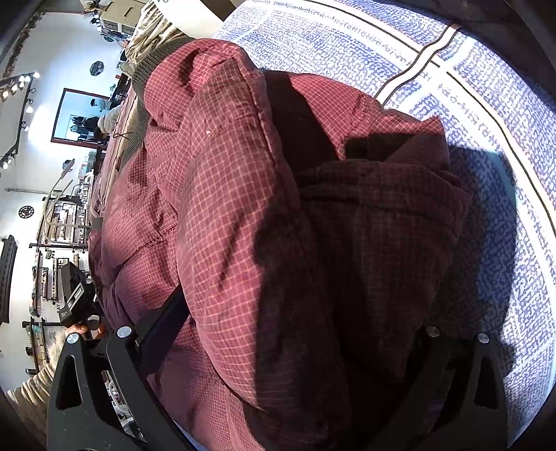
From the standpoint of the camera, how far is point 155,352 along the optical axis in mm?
64

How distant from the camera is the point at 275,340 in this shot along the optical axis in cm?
5.9

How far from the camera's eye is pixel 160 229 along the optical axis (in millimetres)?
139

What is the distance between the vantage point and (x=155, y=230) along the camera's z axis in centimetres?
13.9

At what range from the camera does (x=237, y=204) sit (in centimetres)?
6.7

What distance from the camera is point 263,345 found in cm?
5.9

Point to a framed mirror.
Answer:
[80, 117]
